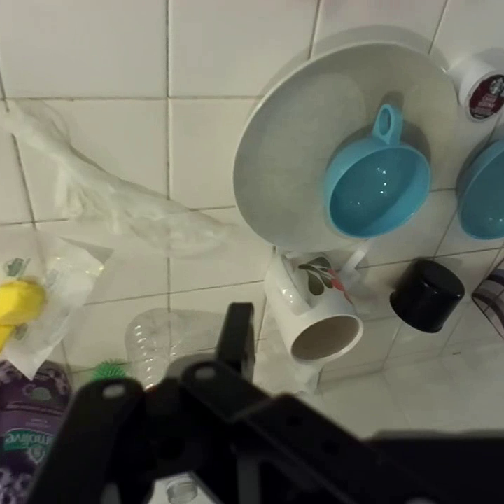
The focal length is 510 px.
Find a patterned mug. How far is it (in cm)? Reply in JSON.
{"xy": [320, 309], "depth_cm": 50.1}
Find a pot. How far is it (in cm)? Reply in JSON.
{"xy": [426, 295], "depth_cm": 60.6}
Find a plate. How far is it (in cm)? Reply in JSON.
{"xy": [285, 160], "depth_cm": 47.3}
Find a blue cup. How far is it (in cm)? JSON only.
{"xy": [380, 181], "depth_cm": 49.8}
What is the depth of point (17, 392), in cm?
51.7
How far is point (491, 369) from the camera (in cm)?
87.8
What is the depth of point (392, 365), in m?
0.84
